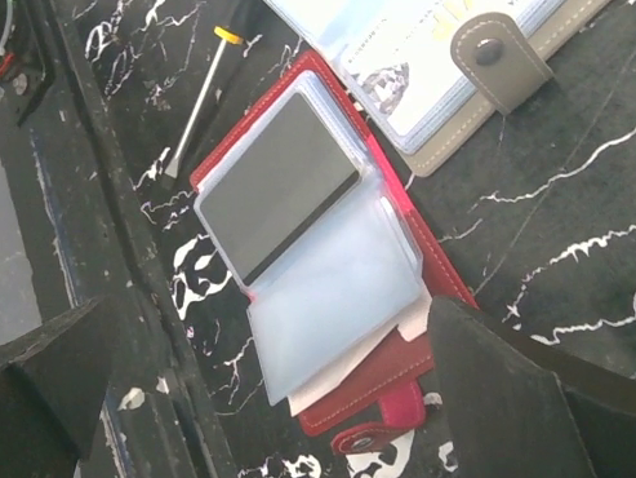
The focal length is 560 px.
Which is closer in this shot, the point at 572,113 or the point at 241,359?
the point at 572,113

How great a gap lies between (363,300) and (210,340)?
0.128 m

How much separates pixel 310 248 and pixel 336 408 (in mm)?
73

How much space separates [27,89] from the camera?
473 mm

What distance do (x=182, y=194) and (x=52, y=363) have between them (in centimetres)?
24.6

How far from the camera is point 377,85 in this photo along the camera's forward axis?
0.801ft

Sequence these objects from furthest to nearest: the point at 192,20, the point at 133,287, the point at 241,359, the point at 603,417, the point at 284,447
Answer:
1. the point at 133,287
2. the point at 192,20
3. the point at 241,359
4. the point at 284,447
5. the point at 603,417

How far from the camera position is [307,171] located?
0.848 feet

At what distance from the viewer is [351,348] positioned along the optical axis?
0.729 ft

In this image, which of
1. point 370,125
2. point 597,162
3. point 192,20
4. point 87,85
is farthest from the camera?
point 87,85

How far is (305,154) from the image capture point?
0.852 ft

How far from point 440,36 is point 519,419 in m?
0.171

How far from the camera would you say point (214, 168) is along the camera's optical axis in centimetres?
30.6

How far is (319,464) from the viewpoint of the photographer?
266 mm

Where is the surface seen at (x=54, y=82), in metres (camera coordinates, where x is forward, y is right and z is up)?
(0.455, -0.222, 0.132)

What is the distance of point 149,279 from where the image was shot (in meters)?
0.359

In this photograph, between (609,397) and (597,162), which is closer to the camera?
(609,397)

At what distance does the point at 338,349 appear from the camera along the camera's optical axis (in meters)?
0.224

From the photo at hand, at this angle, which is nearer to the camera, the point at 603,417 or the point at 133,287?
the point at 603,417

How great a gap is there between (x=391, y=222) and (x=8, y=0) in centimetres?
45.2

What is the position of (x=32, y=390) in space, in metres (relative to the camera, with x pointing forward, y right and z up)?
(0.094, -0.050, -0.026)

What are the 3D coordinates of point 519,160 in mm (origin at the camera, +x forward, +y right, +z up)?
(218, 76, 30)

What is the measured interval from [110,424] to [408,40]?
0.307 metres
